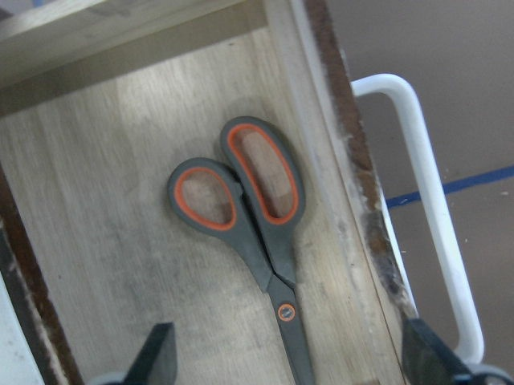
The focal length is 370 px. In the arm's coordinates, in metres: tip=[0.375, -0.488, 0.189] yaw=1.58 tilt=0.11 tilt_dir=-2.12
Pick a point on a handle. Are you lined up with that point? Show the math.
Handle: at (261, 160)
Where the gripper would land: (289, 283)
Error right in the image ≈ -0.015 m
Error up in the image ≈ 0.075 m
Image right, in the arm's axes = (cos(yaw), sin(yaw)) = (cos(1.58), sin(1.58)) = (-0.009, 1.000)
Image up, in the arm's axes = (-sin(yaw), cos(yaw)) = (-1.000, -0.009)
Move = error right × image right + error up × image up = -0.015 × (-0.009, 1.000) + 0.075 × (-1.000, -0.009) = (-0.075, -0.016) m
Goal = tip + move = (0.375, -0.488) + (-0.075, -0.016) = (0.300, -0.504) m
Length of the move = √((-0.075)² + (-0.016)²) = 0.077 m
Lined up (within 0.02 m)? 0.077 ≥ 0.02, so no
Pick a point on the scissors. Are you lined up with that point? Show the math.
Scissors: at (255, 228)
Where the gripper would land: (289, 283)
Error right in the image ≈ -0.020 m
Error up in the image ≈ 0.034 m
Image right, in the arm's axes = (cos(yaw), sin(yaw)) = (cos(1.58), sin(1.58)) = (-0.009, 1.000)
Image up, in the arm's axes = (-sin(yaw), cos(yaw)) = (-1.000, -0.009)
Move = error right × image right + error up × image up = -0.020 × (-0.009, 1.000) + 0.034 × (-1.000, -0.009) = (-0.034, -0.020) m
Goal = tip + move = (0.375, -0.488) + (-0.034, -0.020) = (0.341, -0.508) m
Length of the move = √((-0.034)² + (-0.020)²) = 0.039 m
Lined up (within 0.02 m)? 0.039 ≥ 0.02, so no
